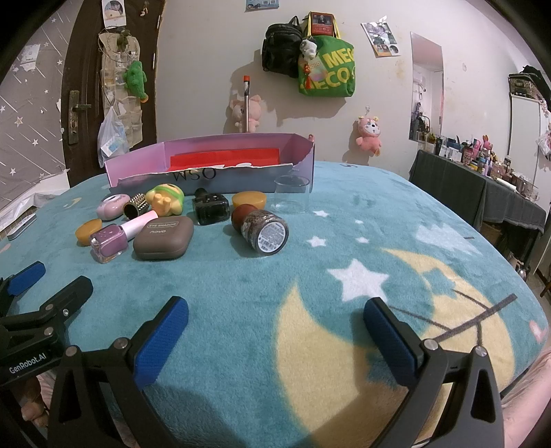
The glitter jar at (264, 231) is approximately 3.6 cm in width.
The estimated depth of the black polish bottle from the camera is 19.5 cm.
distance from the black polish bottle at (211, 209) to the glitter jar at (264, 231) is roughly 7.3 cm
